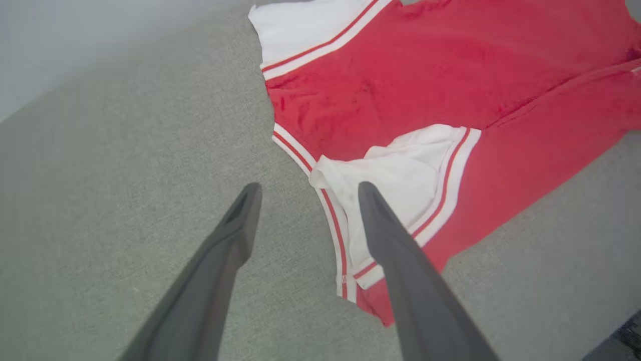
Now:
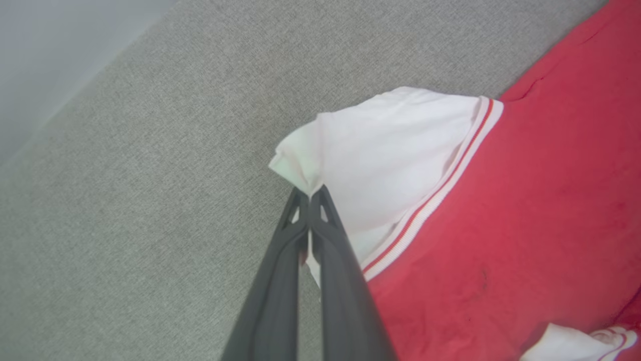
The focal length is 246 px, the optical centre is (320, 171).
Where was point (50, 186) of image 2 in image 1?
[155, 69]
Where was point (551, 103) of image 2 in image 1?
[495, 56]
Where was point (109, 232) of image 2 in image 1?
[187, 95]
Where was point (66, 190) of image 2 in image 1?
[166, 71]
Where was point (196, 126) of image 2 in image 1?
[259, 45]
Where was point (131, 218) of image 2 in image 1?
[204, 89]
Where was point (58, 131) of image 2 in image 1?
[170, 42]
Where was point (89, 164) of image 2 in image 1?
[186, 59]
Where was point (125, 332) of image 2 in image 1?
[176, 156]
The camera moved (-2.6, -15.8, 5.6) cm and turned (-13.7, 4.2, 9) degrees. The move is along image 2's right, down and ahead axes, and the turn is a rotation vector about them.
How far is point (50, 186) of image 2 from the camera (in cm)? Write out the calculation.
Match in image 1: (155, 69)
Lens distortion: too large to triangulate
Estimated depth ≈ 17.4 cm
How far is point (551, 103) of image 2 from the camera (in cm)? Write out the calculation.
Match in image 1: (495, 56)
Lens distortion: too large to triangulate
Estimated depth ≈ 17.3 cm
